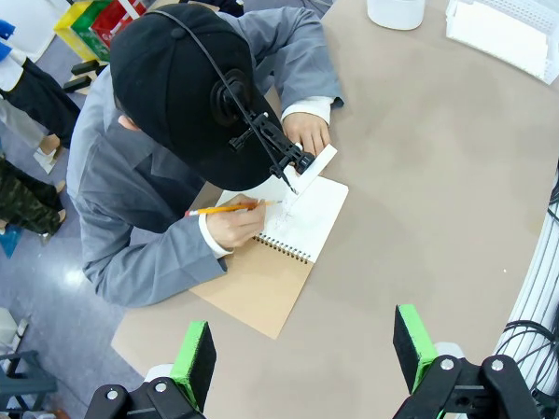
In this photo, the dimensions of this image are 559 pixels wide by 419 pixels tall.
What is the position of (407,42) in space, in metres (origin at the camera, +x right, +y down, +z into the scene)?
(0.278, -0.364, 0.637)

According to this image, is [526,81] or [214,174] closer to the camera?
[214,174]

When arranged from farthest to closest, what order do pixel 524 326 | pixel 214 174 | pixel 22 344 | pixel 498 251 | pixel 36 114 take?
pixel 22 344 > pixel 36 114 > pixel 524 326 > pixel 498 251 > pixel 214 174

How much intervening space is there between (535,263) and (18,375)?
2.629 meters

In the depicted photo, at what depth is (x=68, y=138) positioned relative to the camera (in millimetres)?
1642

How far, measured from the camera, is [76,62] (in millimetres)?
2410

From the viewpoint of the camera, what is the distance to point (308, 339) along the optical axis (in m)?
0.510

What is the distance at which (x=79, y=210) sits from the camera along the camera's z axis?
518mm

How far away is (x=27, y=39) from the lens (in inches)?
94.96

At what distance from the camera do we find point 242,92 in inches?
13.92

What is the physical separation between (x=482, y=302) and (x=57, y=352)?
2094 millimetres

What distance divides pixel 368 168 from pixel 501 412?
0.530 m

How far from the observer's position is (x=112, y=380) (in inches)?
56.80

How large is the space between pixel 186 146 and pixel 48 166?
7.503ft

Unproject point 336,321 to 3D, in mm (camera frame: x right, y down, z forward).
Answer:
(90, 177, 509)

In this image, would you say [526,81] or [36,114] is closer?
[526,81]

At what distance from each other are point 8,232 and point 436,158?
2641 mm

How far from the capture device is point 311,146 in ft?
1.848

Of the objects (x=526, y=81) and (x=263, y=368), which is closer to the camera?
(x=263, y=368)

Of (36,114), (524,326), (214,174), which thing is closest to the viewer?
(214,174)

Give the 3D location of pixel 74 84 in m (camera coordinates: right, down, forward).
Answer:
(-1.593, -0.988, 2.167)

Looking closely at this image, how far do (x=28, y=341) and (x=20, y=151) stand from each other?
61.76 inches

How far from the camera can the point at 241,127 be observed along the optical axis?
389 millimetres
